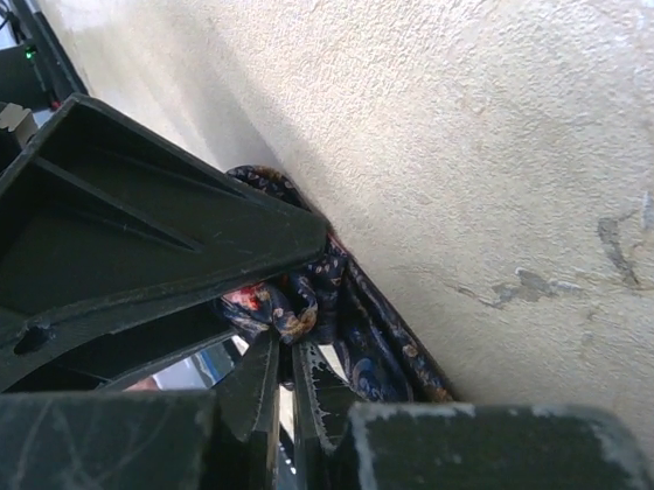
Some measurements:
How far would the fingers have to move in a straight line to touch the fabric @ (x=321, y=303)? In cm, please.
1.5 centimeters

